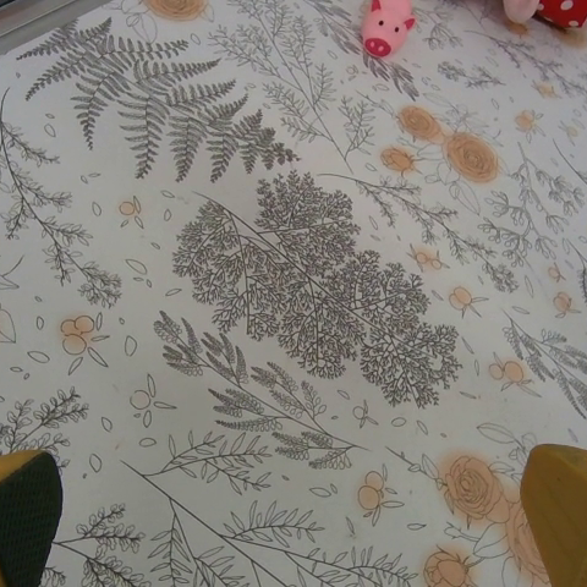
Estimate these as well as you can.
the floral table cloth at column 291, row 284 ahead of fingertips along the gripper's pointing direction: 0.152 metres
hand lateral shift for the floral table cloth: right by 0.002 metres
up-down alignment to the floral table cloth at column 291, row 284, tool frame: down by 0.028 metres
